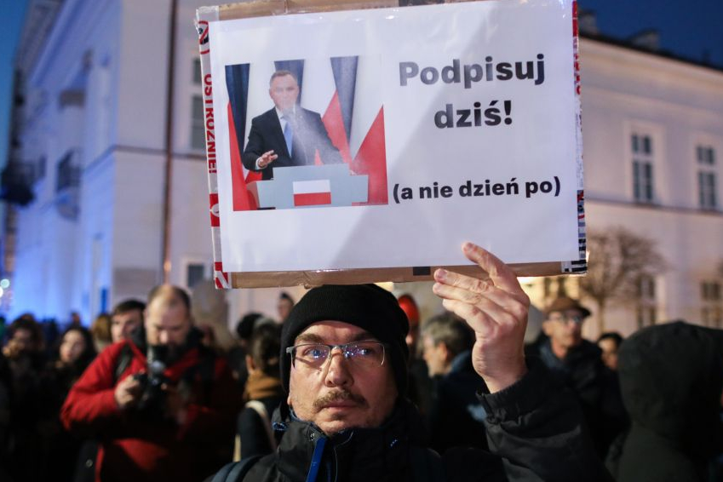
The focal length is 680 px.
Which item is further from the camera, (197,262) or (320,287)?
(197,262)

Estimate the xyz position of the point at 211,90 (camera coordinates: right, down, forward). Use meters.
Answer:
(-0.38, -0.38, 1.74)

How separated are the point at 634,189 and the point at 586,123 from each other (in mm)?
2730

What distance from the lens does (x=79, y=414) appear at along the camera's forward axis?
11.6 feet

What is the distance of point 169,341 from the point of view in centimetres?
371

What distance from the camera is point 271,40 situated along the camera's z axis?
171cm

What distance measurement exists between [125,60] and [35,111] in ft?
42.7

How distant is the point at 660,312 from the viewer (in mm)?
20079

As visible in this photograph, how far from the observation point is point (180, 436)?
3547 millimetres

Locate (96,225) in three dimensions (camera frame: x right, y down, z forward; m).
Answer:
(-6.00, -0.36, 15.70)

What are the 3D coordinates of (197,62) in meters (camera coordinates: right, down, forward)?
(-3.60, -3.91, 15.10)

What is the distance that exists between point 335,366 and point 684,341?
1.44 meters

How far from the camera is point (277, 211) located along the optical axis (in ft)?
5.59

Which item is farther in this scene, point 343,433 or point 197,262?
point 197,262

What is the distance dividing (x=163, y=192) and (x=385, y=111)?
13.9 meters

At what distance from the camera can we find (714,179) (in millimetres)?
22406

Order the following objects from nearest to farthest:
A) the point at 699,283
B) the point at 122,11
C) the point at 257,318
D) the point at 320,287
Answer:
the point at 320,287 → the point at 257,318 → the point at 122,11 → the point at 699,283

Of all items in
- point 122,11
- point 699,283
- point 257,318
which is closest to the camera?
point 257,318

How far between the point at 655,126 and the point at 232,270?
22079 millimetres

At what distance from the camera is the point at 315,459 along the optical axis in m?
1.71

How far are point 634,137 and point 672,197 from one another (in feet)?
7.27

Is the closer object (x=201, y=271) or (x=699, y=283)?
(x=201, y=271)

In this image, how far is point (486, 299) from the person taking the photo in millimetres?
1412
